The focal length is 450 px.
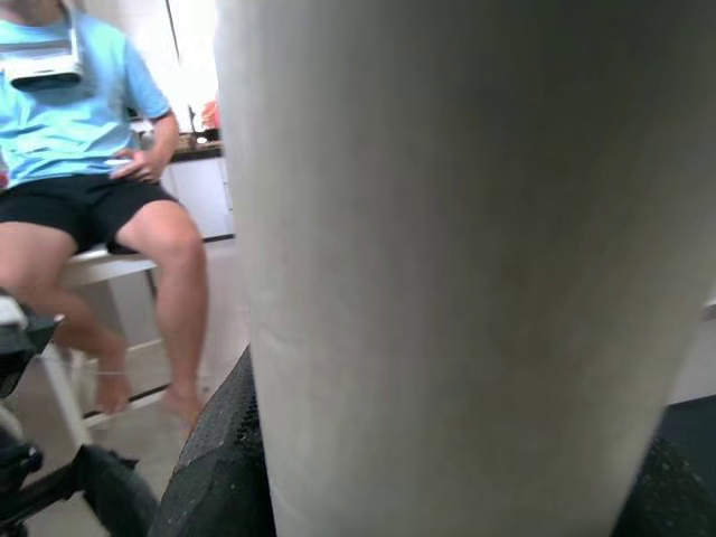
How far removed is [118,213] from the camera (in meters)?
1.04

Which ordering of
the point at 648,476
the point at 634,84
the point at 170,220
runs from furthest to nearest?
1. the point at 170,220
2. the point at 648,476
3. the point at 634,84

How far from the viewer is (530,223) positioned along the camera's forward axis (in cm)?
4.3

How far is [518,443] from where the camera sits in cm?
5.3

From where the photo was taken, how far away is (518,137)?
40 mm

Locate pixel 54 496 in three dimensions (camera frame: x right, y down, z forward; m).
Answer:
(-0.149, 0.117, 0.220)

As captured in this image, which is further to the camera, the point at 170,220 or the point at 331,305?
the point at 170,220

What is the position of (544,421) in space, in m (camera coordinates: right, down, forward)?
(0.021, 0.019, 0.051)

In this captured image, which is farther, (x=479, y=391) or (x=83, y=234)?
(x=83, y=234)

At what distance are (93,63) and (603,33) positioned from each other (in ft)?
4.34

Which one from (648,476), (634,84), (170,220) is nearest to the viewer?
(634,84)

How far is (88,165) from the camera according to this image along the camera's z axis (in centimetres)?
109.9

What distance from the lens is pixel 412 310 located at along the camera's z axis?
0.05 meters

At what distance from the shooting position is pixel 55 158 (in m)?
1.07

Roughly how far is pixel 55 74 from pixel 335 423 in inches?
50.80

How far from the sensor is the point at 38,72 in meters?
1.03

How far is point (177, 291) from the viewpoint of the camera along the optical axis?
3.376 ft

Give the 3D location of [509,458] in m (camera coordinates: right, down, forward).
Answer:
(0.018, 0.024, 0.053)

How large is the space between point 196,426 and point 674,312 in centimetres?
6.3

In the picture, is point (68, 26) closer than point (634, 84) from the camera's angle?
No

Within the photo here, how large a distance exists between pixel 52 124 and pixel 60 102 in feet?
0.19

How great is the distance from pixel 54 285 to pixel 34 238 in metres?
0.10
